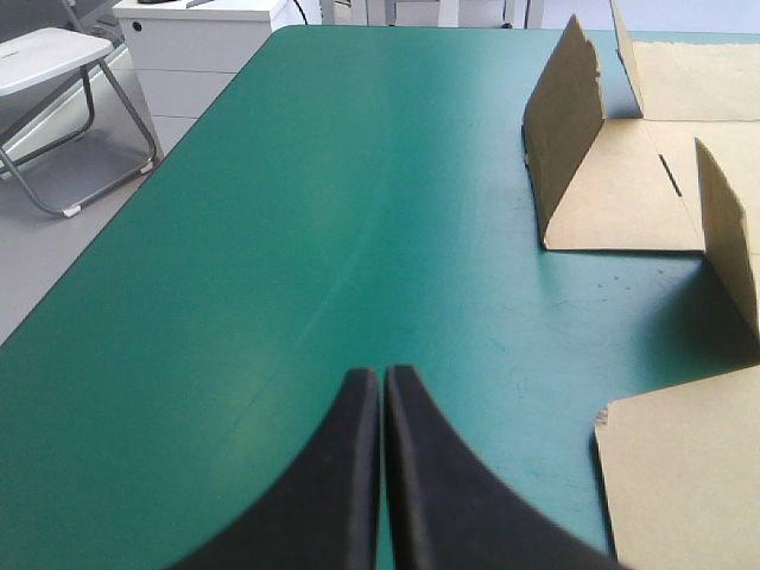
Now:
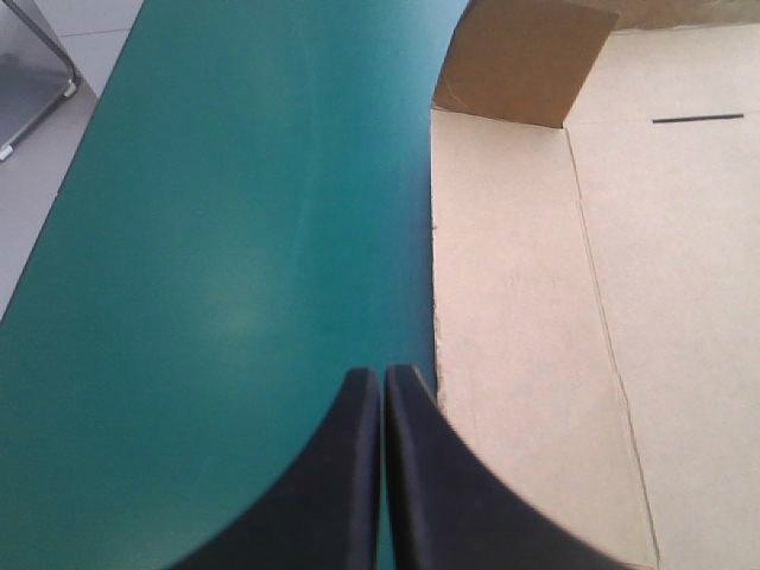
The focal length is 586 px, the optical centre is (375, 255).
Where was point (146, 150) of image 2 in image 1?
[228, 165]
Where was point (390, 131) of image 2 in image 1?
[457, 179]
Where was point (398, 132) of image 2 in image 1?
[465, 181]
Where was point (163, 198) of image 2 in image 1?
[235, 203]
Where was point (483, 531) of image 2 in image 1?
on the gripper
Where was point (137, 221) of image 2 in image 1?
[207, 218]
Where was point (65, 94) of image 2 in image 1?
[142, 170]
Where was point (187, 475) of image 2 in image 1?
[209, 439]
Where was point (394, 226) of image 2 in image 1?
[453, 253]
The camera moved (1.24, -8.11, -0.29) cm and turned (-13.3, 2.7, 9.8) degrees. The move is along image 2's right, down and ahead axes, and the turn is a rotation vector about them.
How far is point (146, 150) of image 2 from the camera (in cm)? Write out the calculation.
Same point in image 1: (228, 165)
Lens distortion: small
Without the rotation = (228, 165) rotated by (13.3, -2.7, -9.8) degrees = (162, 48)
Shift in y = 48 - 150 = -102 px
Pixels from centre = 48 - 255 = -207 px
Depth = (focal length × move down - pixels from centre × move ahead) / shift = (586 × (-8.11) - (-207) × (-0.29)) / (-102) = (-4752.46 - 60.03) / (-102) = -4812.49 / (-102) = 47.2 cm
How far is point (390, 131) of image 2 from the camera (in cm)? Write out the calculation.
Same point in image 1: (457, 179)
Lens distortion: small
Without the rotation = (457, 179) rotated by (13.3, -2.7, -9.8) degrees = (406, 24)
Shift in y = 24 - 131 = -107 px
Pixels from centre = 24 - 255 = -231 px
Depth = (focal length × move down - pixels from centre × move ahead) / shift = (586 × (-8.11) - (-231) × (-0.29)) / (-107) = (-4752.46 - 66.99) / (-107) = -4819.45 / (-107) = 45.0 cm
